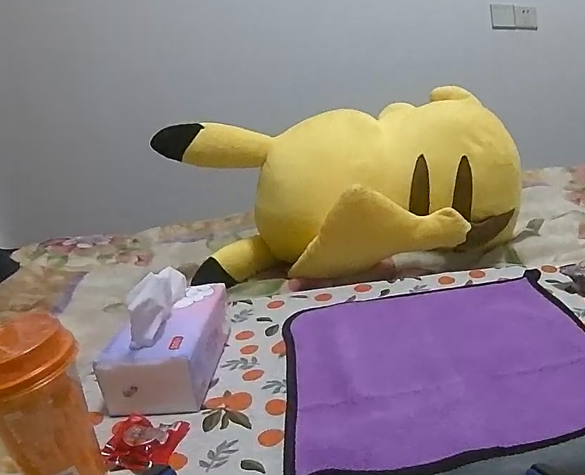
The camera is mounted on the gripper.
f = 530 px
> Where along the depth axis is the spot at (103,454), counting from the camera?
37.1cm
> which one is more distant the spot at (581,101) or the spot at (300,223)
the spot at (581,101)
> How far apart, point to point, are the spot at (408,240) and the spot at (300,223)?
14.2cm
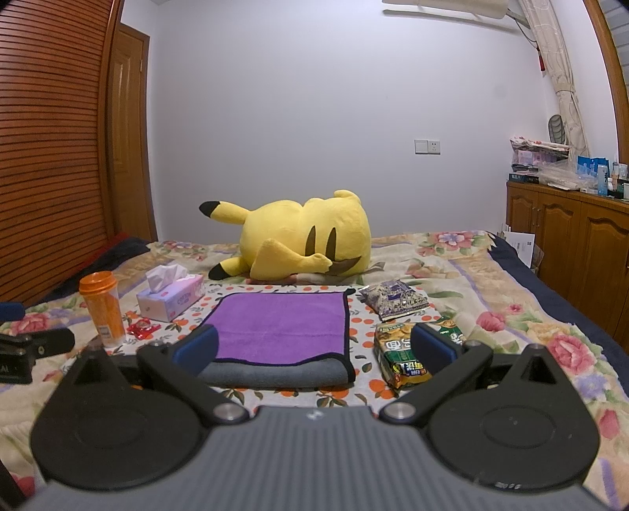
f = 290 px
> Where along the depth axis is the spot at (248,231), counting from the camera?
82.4cm
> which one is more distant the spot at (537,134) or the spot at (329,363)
the spot at (537,134)
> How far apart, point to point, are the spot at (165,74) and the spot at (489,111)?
238.0cm
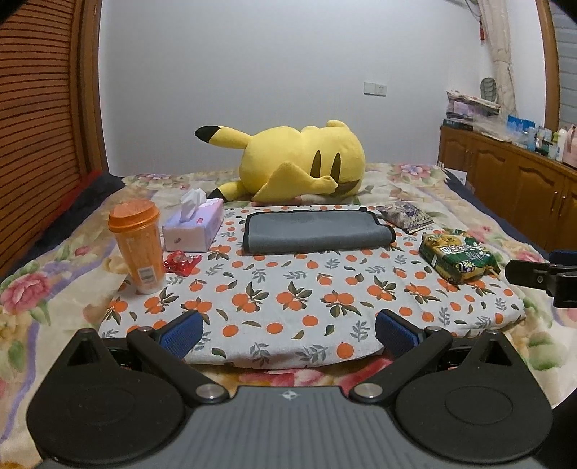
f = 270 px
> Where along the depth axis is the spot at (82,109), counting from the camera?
64.2cm
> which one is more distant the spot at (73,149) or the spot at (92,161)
the spot at (92,161)
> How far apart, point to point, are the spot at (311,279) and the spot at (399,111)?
179.9cm
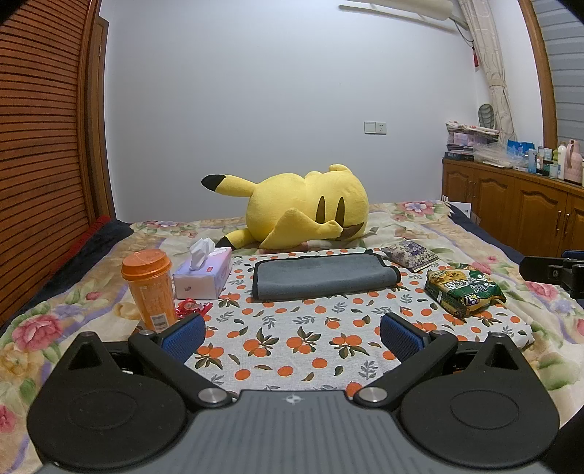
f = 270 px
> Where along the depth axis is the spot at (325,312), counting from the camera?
46.9cm
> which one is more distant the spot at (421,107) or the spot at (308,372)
the spot at (421,107)
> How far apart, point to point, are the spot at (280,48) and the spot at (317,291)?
178.2cm
